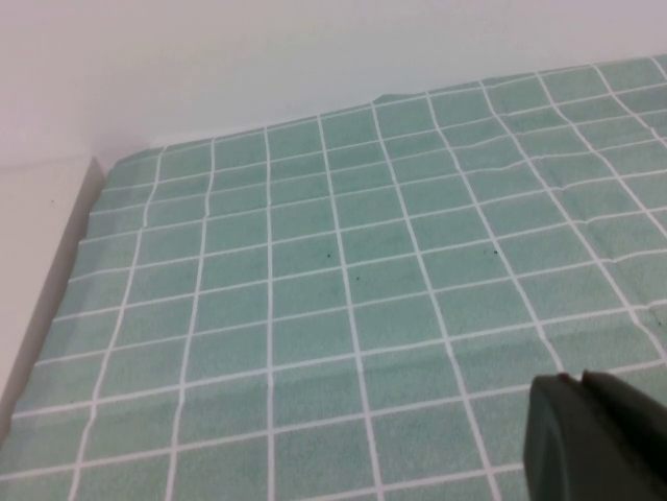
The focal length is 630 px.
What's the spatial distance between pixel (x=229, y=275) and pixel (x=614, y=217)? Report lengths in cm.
25.4 centimetres
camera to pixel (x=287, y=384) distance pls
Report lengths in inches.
13.6 inches
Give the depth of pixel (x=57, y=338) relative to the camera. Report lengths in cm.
41.5 centimetres
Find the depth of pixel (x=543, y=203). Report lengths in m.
0.433 metres
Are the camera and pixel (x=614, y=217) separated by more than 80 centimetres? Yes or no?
no
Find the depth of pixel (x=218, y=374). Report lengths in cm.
36.2 centimetres
